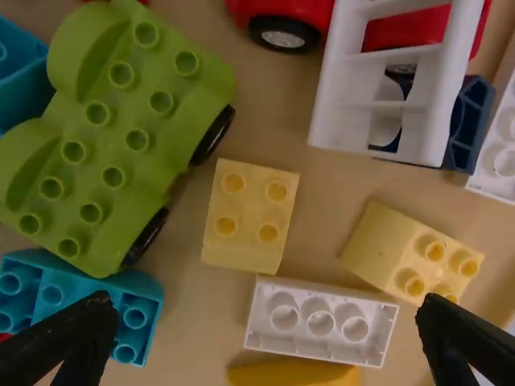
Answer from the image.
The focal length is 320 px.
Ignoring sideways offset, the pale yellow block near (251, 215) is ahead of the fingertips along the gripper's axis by 3.6 cm.
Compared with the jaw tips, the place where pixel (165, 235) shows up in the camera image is higher.
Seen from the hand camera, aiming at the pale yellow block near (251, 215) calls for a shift up.
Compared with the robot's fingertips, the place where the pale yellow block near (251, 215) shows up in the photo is higher.
